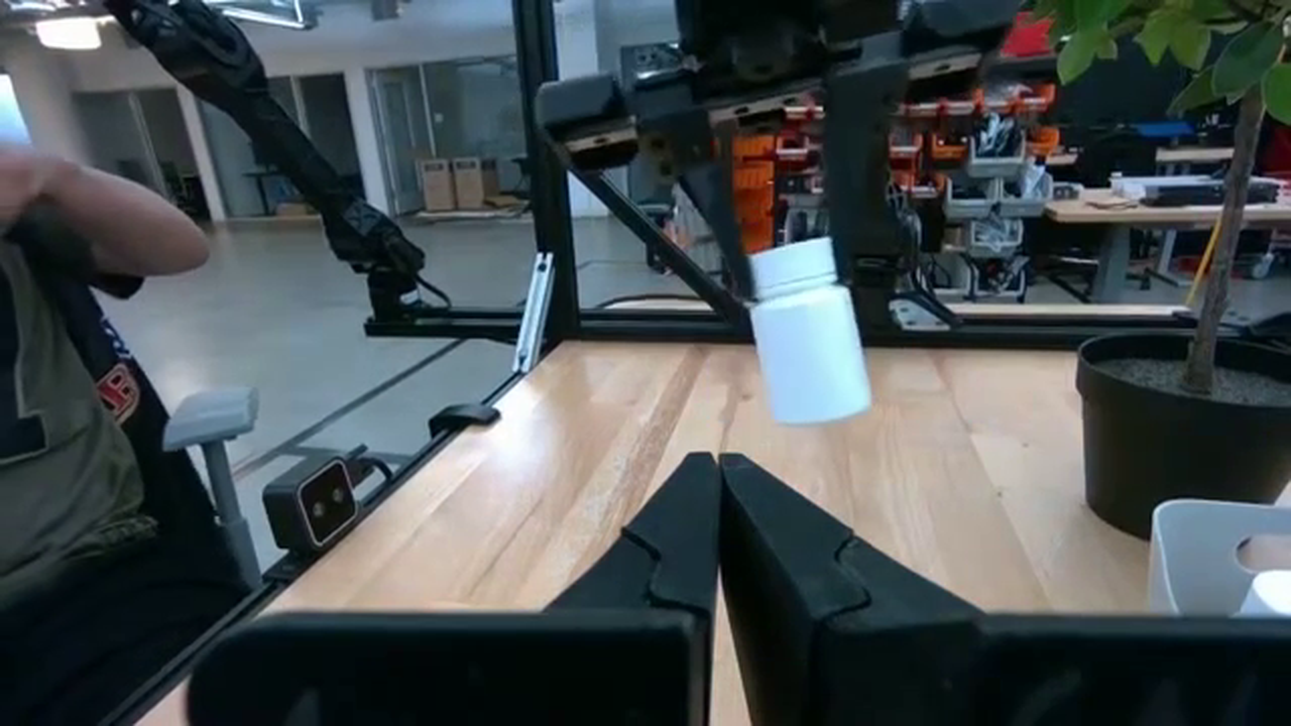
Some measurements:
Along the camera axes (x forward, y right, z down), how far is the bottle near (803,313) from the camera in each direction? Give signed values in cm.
(24.3, 5.8, -1.9)
